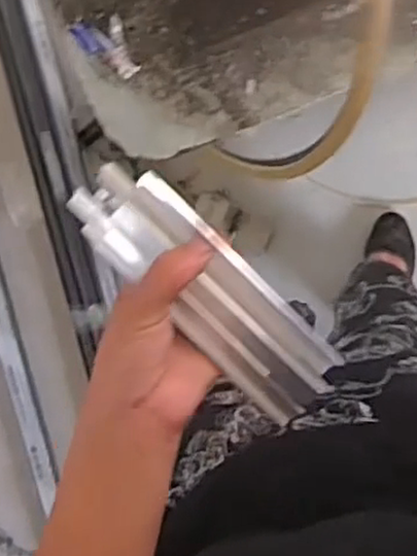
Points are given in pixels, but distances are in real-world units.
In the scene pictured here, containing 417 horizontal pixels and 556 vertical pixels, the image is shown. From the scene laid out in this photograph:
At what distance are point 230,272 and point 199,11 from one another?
7.83 inches

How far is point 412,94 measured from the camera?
1.399m

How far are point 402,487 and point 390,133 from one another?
113.3 centimetres

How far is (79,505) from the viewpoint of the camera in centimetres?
41.8

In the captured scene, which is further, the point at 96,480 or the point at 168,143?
the point at 168,143

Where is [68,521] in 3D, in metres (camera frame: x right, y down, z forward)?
(-0.080, 0.138, 0.420)

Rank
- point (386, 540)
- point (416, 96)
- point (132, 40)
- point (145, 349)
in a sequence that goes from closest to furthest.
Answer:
point (386, 540) < point (145, 349) < point (132, 40) < point (416, 96)

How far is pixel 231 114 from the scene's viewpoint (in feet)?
1.850

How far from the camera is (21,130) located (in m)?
1.429

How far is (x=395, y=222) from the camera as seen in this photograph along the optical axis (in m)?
1.403

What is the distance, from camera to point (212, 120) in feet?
1.869

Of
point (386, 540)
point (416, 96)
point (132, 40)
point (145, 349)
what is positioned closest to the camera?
point (386, 540)

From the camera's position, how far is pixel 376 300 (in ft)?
2.551

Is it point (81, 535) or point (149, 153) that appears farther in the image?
point (149, 153)

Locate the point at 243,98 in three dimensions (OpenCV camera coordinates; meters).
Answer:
(0.028, -0.141, 0.558)

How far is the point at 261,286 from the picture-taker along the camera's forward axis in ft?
1.395

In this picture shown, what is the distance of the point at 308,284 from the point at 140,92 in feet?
2.950

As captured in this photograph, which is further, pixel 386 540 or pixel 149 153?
pixel 149 153

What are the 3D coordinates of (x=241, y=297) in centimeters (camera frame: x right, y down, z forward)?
(2.0, 1.1, 42.8)

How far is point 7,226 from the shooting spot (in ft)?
4.925

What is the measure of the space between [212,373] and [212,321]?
31mm

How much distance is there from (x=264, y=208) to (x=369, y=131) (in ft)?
0.908

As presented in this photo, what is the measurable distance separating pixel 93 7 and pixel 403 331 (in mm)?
400
